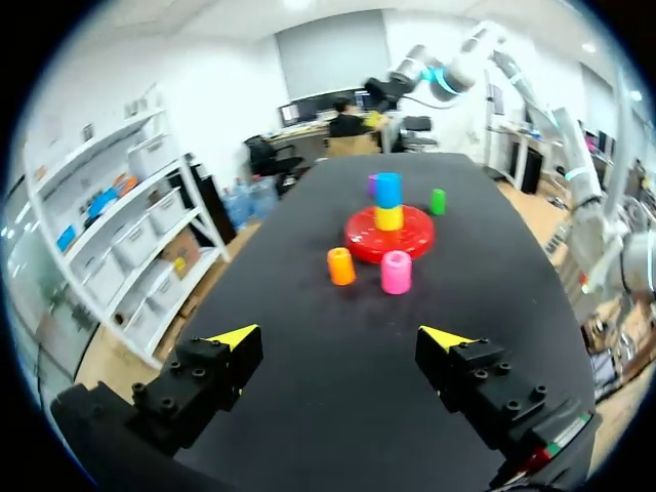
Tell me the move, in the camera's own directions (left/right, up/down, forward/back), that brings the green cylinder at pixel column 438, row 202 to where the pink cylinder at pixel column 397, row 261 is.
=> 135 mm to the left / 121 mm down / 131 mm back
Imagine sliding the green cylinder at pixel column 438, row 202 to where the orange cylinder at pixel column 340, row 261 is: how far left/right, up/down and forward/back does it go, by the camera's axes?
=> 215 mm to the left / 122 mm down / 109 mm back
Is the width of the orange cylinder at pixel column 340, row 261 shorter than 20 mm? Return a boolean.
=> False
